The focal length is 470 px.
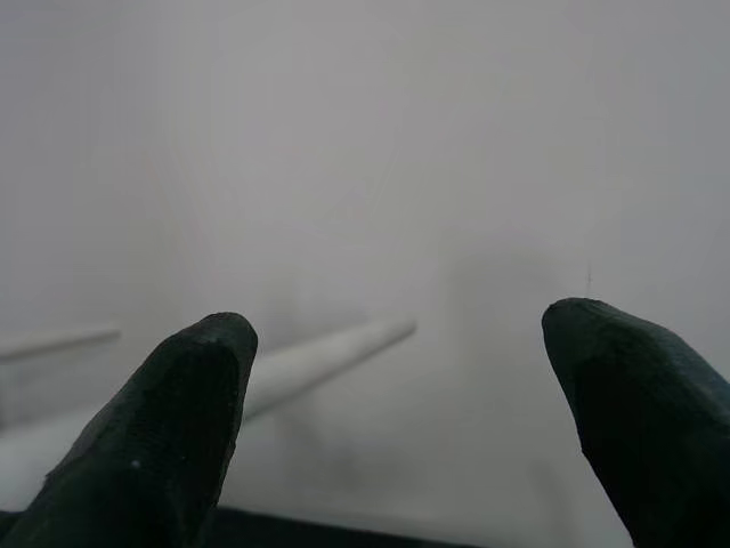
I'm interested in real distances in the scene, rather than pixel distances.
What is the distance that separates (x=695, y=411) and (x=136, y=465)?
0.239ft

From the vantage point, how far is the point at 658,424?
0.206ft

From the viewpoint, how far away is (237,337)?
8.8cm

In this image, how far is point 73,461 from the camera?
59mm

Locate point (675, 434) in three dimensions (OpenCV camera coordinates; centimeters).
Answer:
(4.0, 2.0, 6.0)

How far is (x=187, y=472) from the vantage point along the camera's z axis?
0.07m

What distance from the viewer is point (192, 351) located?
0.08 m

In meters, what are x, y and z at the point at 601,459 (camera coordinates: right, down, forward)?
(0.038, 0.030, 0.076)

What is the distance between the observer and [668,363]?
0.07 metres

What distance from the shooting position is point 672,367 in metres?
0.07

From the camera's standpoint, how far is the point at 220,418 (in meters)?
0.07

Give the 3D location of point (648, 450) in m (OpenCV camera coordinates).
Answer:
(0.039, 0.024, 0.064)

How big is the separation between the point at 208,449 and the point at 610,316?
71 millimetres

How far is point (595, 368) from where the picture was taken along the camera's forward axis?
0.249 ft
